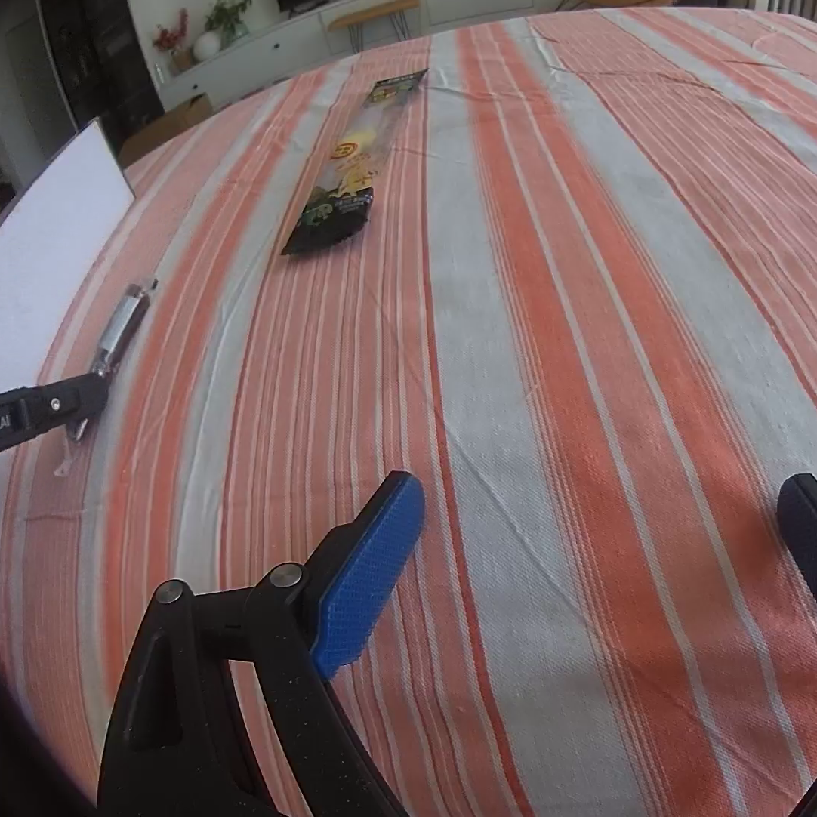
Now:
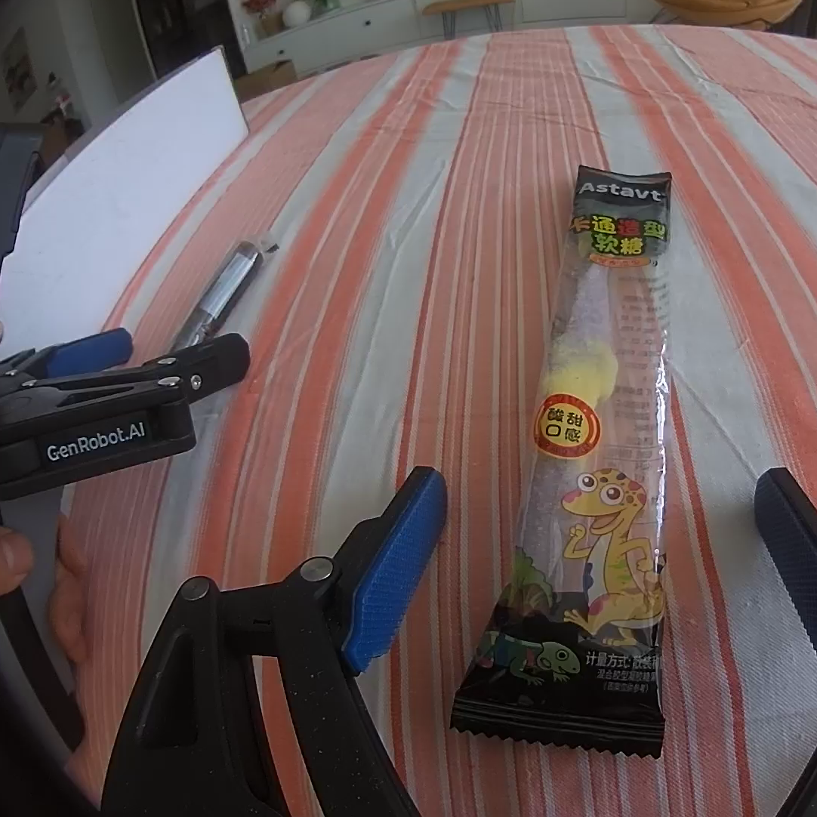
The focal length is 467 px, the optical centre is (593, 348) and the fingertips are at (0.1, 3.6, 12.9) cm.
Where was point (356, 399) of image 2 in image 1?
[190, 485]
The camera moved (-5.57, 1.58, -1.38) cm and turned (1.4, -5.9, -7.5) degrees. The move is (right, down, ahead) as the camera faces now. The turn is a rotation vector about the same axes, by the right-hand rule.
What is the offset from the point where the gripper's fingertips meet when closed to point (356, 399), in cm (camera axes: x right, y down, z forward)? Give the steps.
In image 1: (190, 485)
Lens distortion: too large to triangulate
Depth ≈ 13.9 cm
Right of the camera ≈ -7.8 cm
Down from the camera ≈ 1.6 cm
From the fingertips = (right, down, depth) − fingertips = (-7.8, 1.6, 13.9) − (0.1, 3.6, 12.9) = (-7.9, -2.0, 1.0) cm
Between the fingers? no
